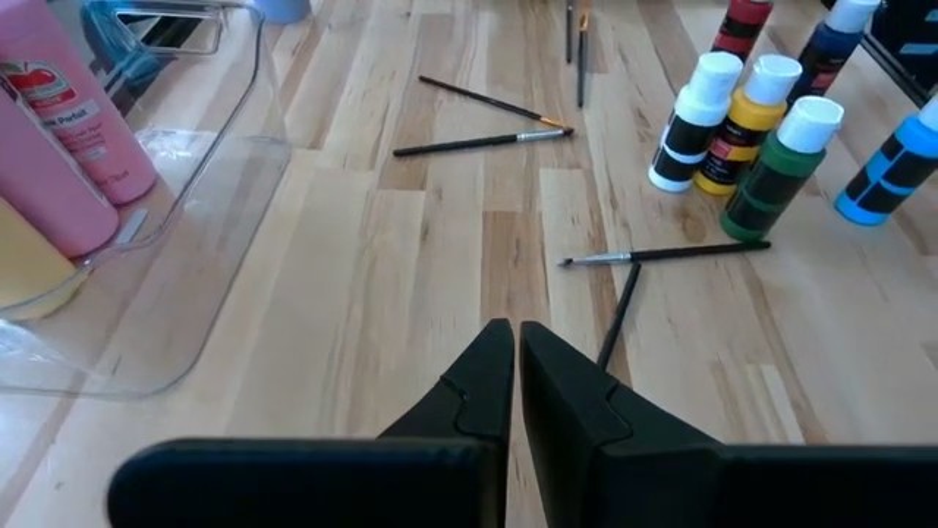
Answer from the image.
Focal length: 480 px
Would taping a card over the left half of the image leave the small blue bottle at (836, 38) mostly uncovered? yes
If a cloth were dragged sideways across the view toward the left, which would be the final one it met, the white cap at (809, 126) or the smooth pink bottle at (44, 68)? the smooth pink bottle
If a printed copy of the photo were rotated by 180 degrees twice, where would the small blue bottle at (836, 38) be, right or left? right
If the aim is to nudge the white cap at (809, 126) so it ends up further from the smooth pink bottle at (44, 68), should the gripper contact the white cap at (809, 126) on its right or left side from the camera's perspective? left
